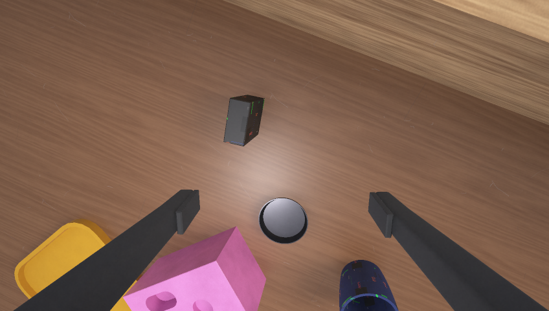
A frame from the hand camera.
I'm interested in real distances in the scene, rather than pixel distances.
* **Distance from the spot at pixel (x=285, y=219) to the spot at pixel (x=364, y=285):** 11.6 cm
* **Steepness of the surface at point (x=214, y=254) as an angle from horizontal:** 90 deg
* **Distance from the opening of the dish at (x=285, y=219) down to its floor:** 0.9 cm
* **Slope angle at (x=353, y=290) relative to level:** 89 deg
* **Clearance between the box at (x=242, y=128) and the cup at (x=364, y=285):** 19.5 cm
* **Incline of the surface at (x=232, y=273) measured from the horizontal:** 90 deg
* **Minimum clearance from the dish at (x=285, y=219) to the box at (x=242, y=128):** 8.0 cm
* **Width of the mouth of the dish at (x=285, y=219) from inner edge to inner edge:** 6.0 cm
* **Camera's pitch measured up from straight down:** 17 deg
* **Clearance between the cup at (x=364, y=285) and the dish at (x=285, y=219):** 6.8 cm
